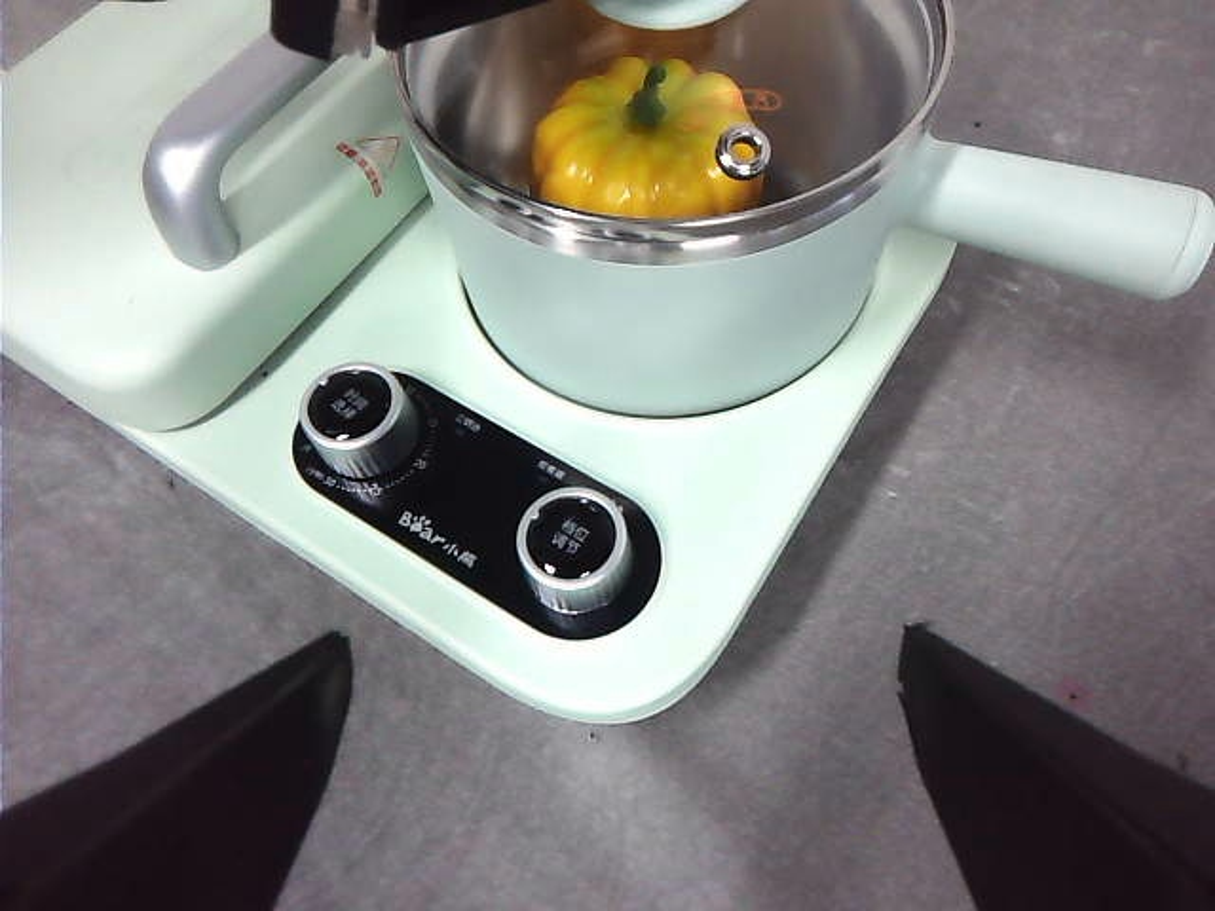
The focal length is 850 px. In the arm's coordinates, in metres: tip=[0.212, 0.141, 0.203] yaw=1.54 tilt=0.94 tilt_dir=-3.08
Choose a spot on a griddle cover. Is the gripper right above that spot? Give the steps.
Griddle cover: at (97, 226)
Going straight down, the gripper lands at: (683, 848)
Gap right in the image ≈ -0.192 m
Gap up in the image ≈ 0.181 m
Image right, in the arm's axes = (cos(yaw), sin(yaw)) = (cos(1.54), sin(1.54)) = (0.031, 1.000)
Image up, in the arm's axes = (-sin(yaw), cos(yaw)) = (-1.000, 0.031)
Move = gap right × image right + gap up × image up = -0.192 × (0.031, 1.000) + 0.181 × (-1.000, 0.031) = (-0.187, -0.186) m
Target = tip + move = (0.212, 0.141) + (-0.187, -0.186) = (0.025, -0.045) m
Length of the move = √((-0.187)² + (-0.186)²) = 0.264 m
Lined up (within 0.02 m)? 0.264 ≥ 0.02, so no
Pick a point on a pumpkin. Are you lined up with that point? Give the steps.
Pumpkin: at (638, 143)
Going straight down, the gripper lands at: (683, 848)
Gap right in the image ≈ -0.004 m
Gap up in the image ≈ 0.188 m
Image right, in the arm's axes = (cos(yaw), sin(yaw)) = (cos(1.54), sin(1.54)) = (0.031, 1.000)
Image up, in the arm's axes = (-sin(yaw), cos(yaw)) = (-1.000, 0.031)
Move = gap right × image right + gap up × image up = -0.004 × (0.031, 1.000) + 0.188 × (-1.000, 0.031) = (-0.188, 0.002) m
Target = tip + move = (0.212, 0.141) + (-0.188, 0.002) = (0.024, 0.143) m
Length of the move = √((-0.188)² + 0.002²) = 0.188 m
Lined up (within 0.02 m)? 0.188 ≥ 0.02, so no
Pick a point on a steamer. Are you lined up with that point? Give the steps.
Steamer: at (665, 283)
Going straight down, the gripper lands at: (683, 848)
Gap right in the image ≈ 0.004 m
Gap up in the image ≈ 0.118 m
Image right, in the arm's axes = (cos(yaw), sin(yaw)) = (cos(1.54), sin(1.54)) = (0.031, 1.000)
Image up, in the arm's axes = (-sin(yaw), cos(yaw)) = (-1.000, 0.031)
Move = gap right × image right + gap up × image up = 0.004 × (0.031, 1.000) + 0.118 × (-1.000, 0.031) = (-0.118, 0.008) m
Target = tip + move = (0.212, 0.141) + (-0.118, 0.008) = (0.094, 0.149) m
Length of the move = √((-0.118)² + 0.008²) = 0.118 m
Lined up (within 0.02 m)? 0.118 ≥ 0.02, so no
